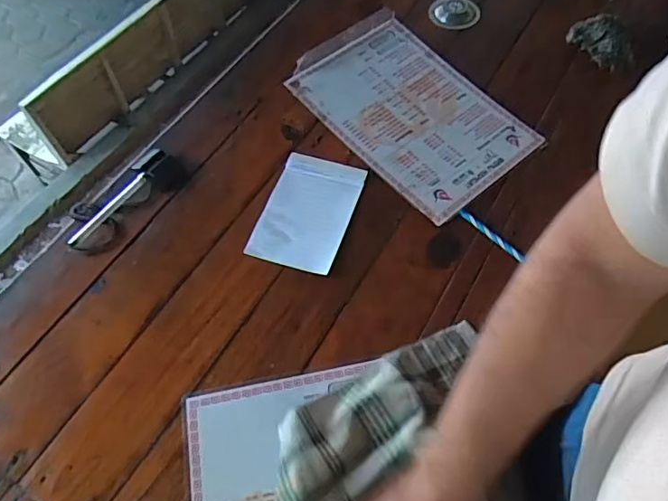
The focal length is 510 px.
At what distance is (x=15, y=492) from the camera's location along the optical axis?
1.589 feet

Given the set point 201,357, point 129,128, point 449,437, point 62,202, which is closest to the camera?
point 449,437

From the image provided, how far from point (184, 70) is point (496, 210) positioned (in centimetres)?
234.3

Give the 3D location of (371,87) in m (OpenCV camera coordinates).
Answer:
(0.054, -0.231, 0.718)

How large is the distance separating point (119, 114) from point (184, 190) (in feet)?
6.478

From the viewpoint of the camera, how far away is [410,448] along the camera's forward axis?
455mm

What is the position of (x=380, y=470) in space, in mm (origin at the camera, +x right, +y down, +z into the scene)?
(40, 193, 450)

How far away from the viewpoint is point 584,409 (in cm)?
49.4

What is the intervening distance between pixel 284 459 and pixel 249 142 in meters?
0.408

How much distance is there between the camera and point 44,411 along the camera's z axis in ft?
1.725

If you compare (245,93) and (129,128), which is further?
(129,128)

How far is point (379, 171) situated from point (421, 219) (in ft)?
0.292

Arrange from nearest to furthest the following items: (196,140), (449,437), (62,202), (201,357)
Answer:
(449,437)
(201,357)
(196,140)
(62,202)

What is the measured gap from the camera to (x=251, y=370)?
1.753 feet

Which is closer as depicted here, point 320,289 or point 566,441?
point 566,441

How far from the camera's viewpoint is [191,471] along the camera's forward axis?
48.9 centimetres

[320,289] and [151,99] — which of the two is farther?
[151,99]

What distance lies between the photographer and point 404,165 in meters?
0.652

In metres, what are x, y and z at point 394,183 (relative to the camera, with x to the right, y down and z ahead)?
(0.076, -0.085, 0.642)

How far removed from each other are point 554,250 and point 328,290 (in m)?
0.282

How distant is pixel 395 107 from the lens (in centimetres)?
70.4

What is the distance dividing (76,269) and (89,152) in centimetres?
185.2

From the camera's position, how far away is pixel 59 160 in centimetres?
216.8
